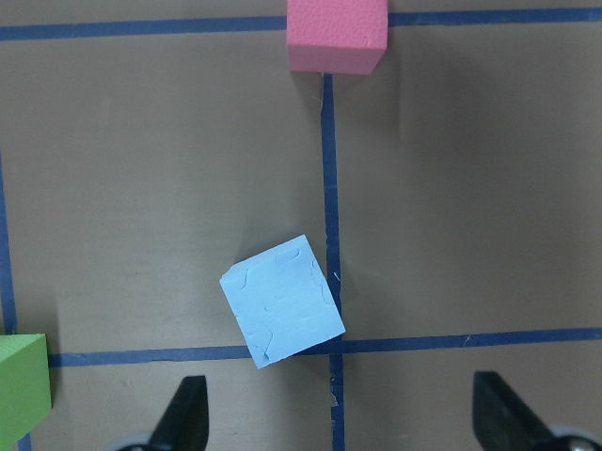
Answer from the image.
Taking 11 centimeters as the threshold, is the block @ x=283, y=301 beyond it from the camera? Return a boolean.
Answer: true
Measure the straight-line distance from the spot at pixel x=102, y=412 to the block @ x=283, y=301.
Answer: It comes to 18.2 centimeters.
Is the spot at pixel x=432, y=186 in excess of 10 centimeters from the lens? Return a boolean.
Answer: true
